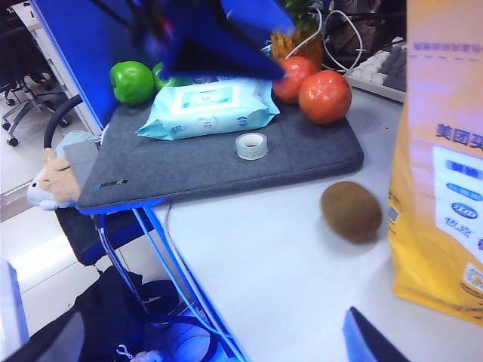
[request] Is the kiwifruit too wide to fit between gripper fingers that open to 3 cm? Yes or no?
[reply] Yes.
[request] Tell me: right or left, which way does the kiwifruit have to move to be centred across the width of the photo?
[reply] left
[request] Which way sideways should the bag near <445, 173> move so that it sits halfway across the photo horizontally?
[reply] left
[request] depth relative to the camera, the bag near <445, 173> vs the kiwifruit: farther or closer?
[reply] closer
